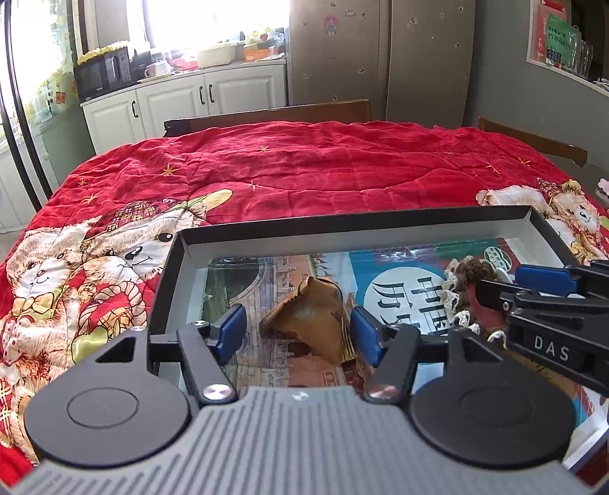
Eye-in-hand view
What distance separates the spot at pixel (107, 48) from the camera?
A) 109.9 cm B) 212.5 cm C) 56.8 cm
A) 109.9 cm
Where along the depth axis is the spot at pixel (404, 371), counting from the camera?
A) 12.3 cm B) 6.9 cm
B) 6.9 cm
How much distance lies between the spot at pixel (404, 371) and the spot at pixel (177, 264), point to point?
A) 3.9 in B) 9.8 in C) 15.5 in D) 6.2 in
D) 6.2 in
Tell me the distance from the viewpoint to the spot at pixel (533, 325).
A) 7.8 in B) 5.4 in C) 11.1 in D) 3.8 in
D) 3.8 in
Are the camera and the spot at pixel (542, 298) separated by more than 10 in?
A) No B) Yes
A) No
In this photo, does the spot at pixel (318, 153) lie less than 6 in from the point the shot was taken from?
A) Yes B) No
B) No
